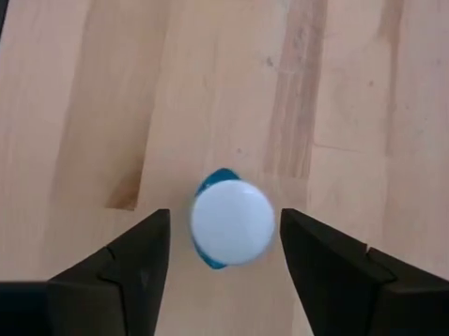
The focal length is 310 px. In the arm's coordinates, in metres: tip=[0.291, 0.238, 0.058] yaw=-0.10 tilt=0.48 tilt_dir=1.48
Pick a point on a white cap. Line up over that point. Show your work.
White cap: at (233, 226)
Spot straight below the gripper: (225, 220)
Gap right in the image ~ 0.000 m
Gap up in the image ~ 0.000 m
Image right, in the arm's axes = (cos(yaw), sin(yaw)) = (cos(-0.10), sin(-0.10)) = (0.995, -0.100)
Image up, in the arm's axes = (-sin(yaw), cos(yaw)) = (0.100, 0.995)
Move = gap right * image right + gap up * image up = 0.000 * (0.995, -0.100) + 0.000 * (0.100, 0.995) = (0.000, 0.000) m
Goal = tip + move = (0.291, 0.238) + (0.000, 0.000) = (0.291, 0.238) m
Distance to move = sqrt(0.000**2 + 0.000**2) = 0.000 m
Lined up to begin with (within 0.02 m)? 0.000 < 0.02, so yes
